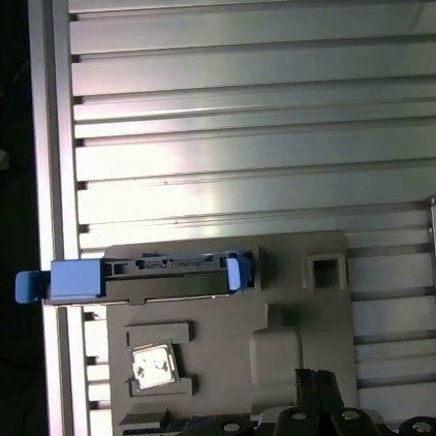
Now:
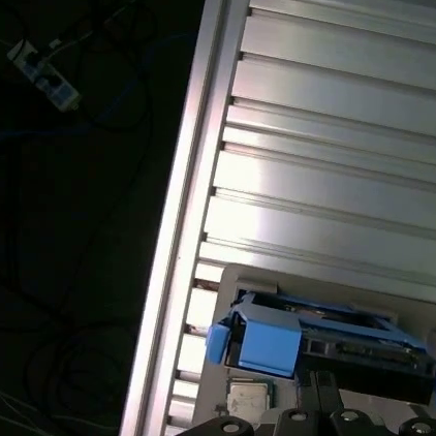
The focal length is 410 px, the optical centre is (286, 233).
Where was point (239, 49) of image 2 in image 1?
[70, 52]
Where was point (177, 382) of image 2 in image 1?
[90, 368]
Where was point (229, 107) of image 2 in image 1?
[75, 107]
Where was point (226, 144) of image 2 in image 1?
[83, 140]
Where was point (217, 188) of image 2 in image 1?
[85, 183]
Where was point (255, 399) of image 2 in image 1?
[158, 361]
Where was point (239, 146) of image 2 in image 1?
[95, 139]
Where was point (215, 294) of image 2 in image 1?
hidden
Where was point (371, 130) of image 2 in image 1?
[208, 94]
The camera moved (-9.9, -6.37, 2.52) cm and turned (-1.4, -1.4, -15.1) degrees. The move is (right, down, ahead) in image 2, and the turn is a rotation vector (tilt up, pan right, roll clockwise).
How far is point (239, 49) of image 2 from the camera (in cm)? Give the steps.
In image 1: (70, 52)
Lens distortion: small
With the camera's turn undone = (70, 52) rotated by (1.4, 1.4, 15.1) degrees = (136, -7)
Parallax in x = 136 − 239 = -103 px
Pixels from centre = 136 − 286 = -150 px
Depth = (focal length × move right − pixels from centre × move ahead) / parallax = (410 × (-9.9) − (-150) × 2.52) / (-103) = (-4059 − (-378)) / (-103) = -3681 / (-103) = 35.7 cm
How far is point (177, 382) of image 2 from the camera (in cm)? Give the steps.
In image 1: (90, 368)
Lens distortion: small
With the camera's turn undone = (90, 368) rotated by (1.4, 1.4, 15.1) degrees = (77, 302)
Parallax in x = 77 − 177 = -100 px
Pixels from centre = 77 − 286 = -209 px
Depth = (focal length × move right − pixels from centre × move ahead) / parallax = (410 × (-9.9) − (-209) × 2.52) / (-100) = (-4059 − (-526.68)) / (-100) = -3532.32 / (-100) = 35.3 cm
